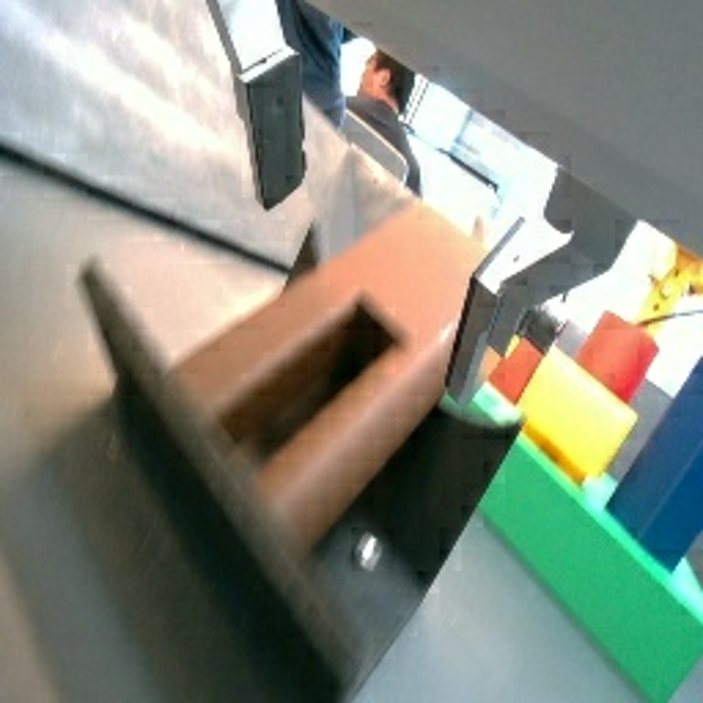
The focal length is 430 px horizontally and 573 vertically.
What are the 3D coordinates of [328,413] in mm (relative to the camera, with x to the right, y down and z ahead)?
(-5, 15, 143)

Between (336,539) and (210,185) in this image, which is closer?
(336,539)

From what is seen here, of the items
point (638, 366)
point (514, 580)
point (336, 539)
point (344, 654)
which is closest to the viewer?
point (344, 654)

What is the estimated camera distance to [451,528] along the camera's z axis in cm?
17.4

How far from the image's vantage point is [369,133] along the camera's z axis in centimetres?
151.0

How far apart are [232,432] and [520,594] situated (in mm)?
197

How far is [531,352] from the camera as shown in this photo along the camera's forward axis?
395mm

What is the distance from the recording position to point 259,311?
0.158 meters

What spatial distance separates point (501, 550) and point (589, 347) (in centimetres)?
16.8

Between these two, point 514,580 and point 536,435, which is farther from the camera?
point 536,435

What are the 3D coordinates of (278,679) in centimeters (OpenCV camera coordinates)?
(-1.8, 6.8, 11.8)

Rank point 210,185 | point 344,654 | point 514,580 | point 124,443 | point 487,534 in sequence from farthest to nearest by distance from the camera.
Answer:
point 210,185
point 487,534
point 514,580
point 124,443
point 344,654

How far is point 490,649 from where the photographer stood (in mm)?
191

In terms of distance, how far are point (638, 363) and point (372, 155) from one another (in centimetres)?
127.4

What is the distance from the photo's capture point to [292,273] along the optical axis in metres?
0.216

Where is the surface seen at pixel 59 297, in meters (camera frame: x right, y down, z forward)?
(-0.125, -0.018, 0.186)

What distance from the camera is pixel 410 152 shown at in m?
1.684

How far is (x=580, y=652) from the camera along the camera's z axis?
0.798ft

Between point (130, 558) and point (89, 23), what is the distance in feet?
1.048

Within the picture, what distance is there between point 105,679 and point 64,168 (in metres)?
0.266

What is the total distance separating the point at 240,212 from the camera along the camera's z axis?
16.86 inches

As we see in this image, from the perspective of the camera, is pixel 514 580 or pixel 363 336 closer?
pixel 363 336

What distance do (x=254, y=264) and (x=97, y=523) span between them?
12.97 inches
